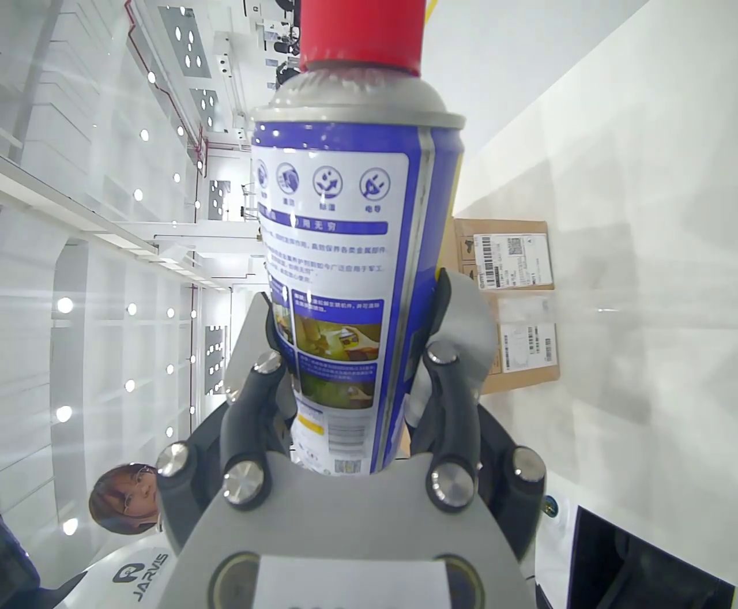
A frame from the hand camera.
What's the length of the vector from the spot at (496,139) to the spray can at (351,243)?
Answer:
approximately 55.7 cm
Which has the lower depth value, the spot at (496,139) or the spot at (372,319)?
Answer:
the spot at (372,319)
The spray can at (351,243) further away than the spot at (512,327)?
Answer:
no
Estimate the distance from the camera to the spot at (66,312).
Answer:
approximately 320.7 cm
The spot at (558,57) and the spot at (162,495): which one is nearer to the camera?
Answer:
the spot at (162,495)
what is distance of the spot at (381,413) to the camera
Answer:
approximately 10.7 cm
